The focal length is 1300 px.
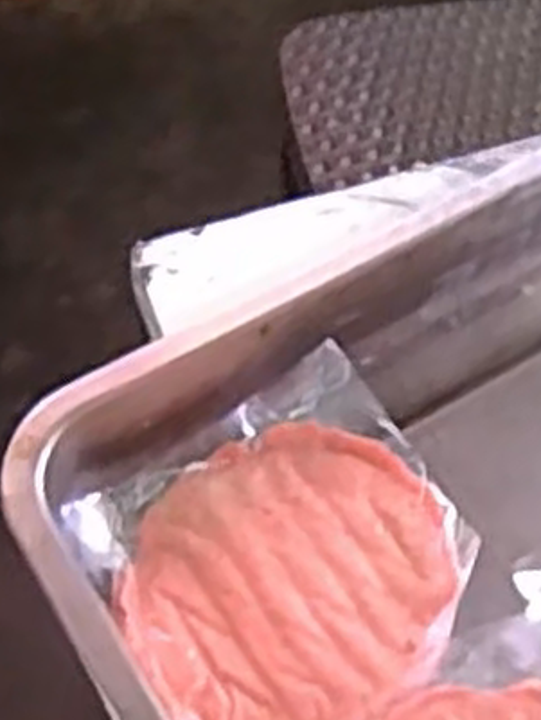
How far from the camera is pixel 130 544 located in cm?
46.2

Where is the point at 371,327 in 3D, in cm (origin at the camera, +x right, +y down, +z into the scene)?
(3.9, -1.3, 50.3)

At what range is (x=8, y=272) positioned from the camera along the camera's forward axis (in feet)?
5.543

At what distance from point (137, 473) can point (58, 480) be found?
0.100 feet

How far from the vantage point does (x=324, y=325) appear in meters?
0.488

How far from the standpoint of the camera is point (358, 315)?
0.497 m

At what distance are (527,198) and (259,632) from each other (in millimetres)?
203

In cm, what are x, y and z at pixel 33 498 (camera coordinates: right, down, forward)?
(-7.9, 4.5, 44.3)

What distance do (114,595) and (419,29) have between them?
0.697 meters

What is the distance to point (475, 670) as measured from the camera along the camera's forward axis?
43.0cm

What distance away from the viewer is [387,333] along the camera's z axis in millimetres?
508

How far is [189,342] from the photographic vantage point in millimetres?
470

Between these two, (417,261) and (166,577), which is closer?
(166,577)

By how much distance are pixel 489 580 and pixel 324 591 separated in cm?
5.6

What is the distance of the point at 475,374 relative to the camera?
527 mm

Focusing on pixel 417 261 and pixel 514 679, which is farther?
pixel 417 261

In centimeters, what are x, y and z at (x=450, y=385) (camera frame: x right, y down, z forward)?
(7.2, 1.0, 52.4)

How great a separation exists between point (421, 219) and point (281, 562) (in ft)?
0.473

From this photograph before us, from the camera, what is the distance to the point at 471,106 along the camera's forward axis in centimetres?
99.0

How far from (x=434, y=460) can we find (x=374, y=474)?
2.2 cm
